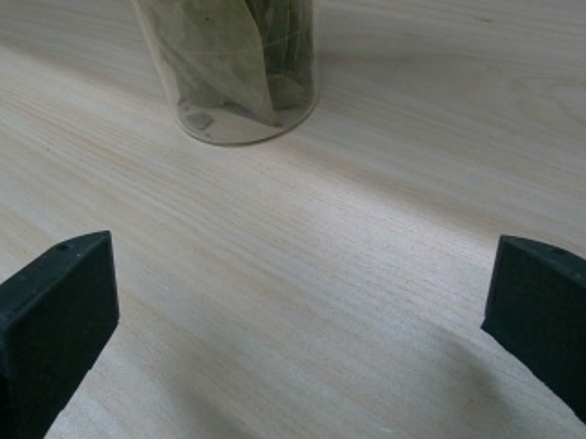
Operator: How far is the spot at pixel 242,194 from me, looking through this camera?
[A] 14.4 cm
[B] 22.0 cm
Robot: [A] 14.4 cm
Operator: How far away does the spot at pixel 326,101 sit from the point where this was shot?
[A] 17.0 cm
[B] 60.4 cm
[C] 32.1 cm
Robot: [A] 17.0 cm
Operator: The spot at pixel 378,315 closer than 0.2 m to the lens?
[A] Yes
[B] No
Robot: [A] Yes
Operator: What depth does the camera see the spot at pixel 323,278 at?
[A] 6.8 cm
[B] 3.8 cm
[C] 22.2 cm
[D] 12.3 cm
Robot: [D] 12.3 cm
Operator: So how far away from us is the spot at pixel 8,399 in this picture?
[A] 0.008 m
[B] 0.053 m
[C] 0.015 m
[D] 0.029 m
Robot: [B] 0.053 m
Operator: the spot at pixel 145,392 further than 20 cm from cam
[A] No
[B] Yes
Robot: [A] No
